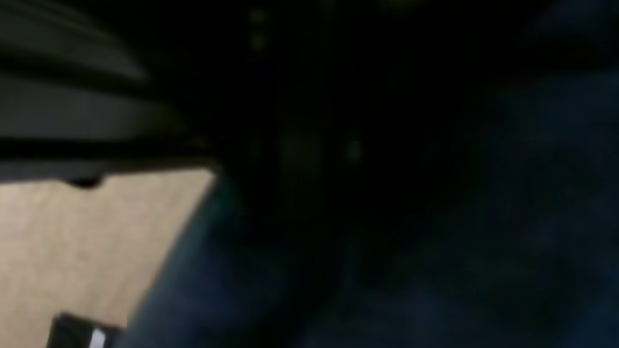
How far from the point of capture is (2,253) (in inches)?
39.46

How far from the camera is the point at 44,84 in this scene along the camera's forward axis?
0.19 metres

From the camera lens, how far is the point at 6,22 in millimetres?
162

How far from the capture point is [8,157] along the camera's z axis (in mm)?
190

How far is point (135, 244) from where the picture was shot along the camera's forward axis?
0.98 metres

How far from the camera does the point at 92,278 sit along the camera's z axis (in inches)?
38.94

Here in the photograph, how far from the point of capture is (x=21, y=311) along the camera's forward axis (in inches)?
39.53

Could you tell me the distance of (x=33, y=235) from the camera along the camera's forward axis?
3.265ft
